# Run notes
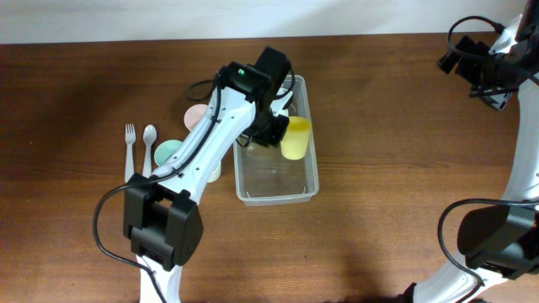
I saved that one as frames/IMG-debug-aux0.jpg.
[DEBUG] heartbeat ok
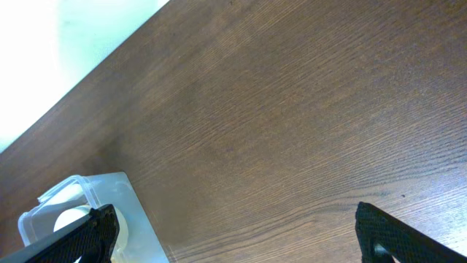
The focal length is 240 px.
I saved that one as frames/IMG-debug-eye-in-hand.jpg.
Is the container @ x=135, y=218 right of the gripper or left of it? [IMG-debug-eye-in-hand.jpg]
left
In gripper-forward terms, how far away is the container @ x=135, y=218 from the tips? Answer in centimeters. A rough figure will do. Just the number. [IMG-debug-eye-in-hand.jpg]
23
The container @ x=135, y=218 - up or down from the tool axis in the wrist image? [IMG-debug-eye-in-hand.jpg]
down
